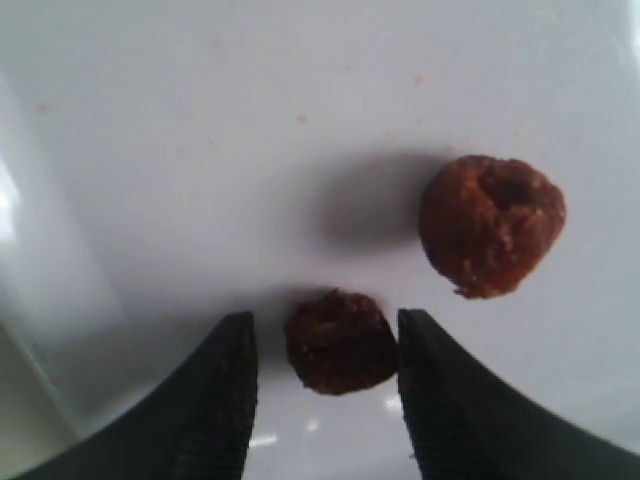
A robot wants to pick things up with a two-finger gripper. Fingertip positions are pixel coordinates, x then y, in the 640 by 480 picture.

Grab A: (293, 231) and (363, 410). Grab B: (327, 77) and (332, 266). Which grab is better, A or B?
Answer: A

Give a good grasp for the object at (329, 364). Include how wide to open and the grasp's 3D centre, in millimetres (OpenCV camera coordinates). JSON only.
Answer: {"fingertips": [[305, 231], [357, 409]], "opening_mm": 57, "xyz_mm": [4, 27, 120]}

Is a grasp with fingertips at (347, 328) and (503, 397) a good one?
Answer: No

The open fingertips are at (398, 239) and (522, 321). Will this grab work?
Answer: No

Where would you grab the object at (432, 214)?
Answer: [[382, 245], [565, 173]]

